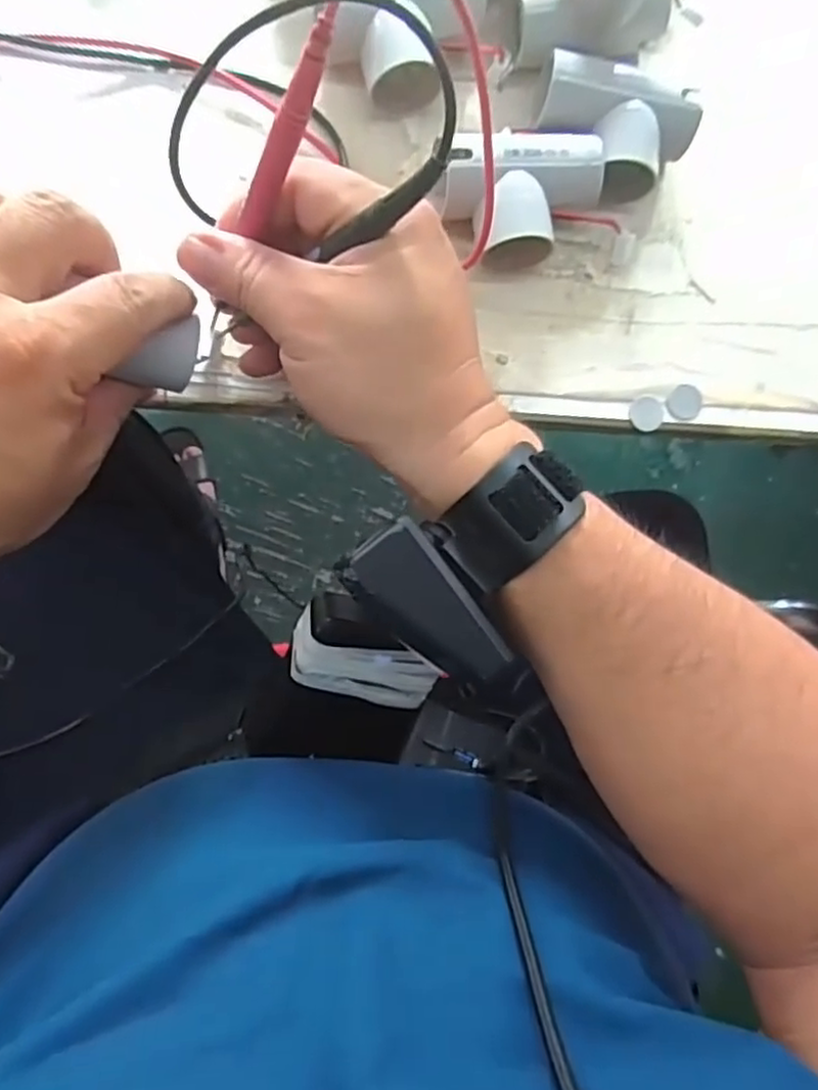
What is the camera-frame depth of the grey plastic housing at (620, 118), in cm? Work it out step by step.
Edge pixels: (544, 71), (694, 136)
True span parallel to the image plane ≈ 7.8 cm
Span in pixels = √((694 - 544)² + (136 - 71)²) = 163 px
Focal length ≈ 710 px
Distance from the camera = focal length · true span / span in pixels = 710 · 7.8 / 163 = 34.0 cm
